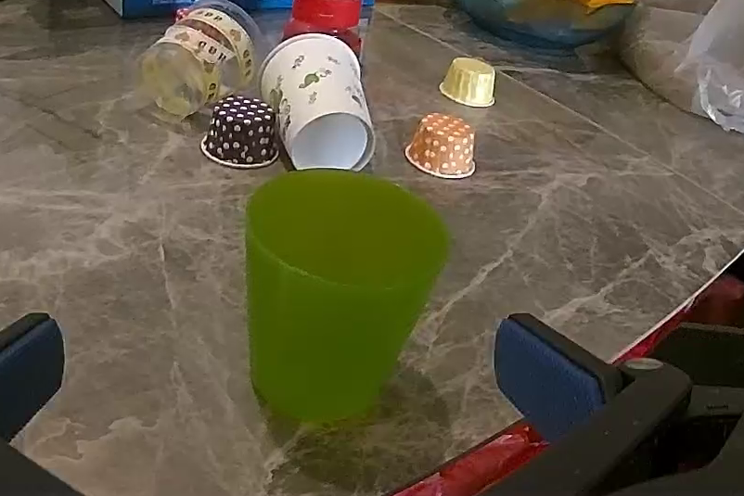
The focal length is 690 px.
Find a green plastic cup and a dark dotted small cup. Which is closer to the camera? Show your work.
Green plastic cup: at (347, 256), depth ~ 27.1 cm
Dark dotted small cup: at (243, 126), depth ~ 42.4 cm
Compare the depths: 27.1 < 42.4
Closer: green plastic cup
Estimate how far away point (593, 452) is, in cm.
7.1
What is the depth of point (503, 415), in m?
0.277
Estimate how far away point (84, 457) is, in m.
0.233
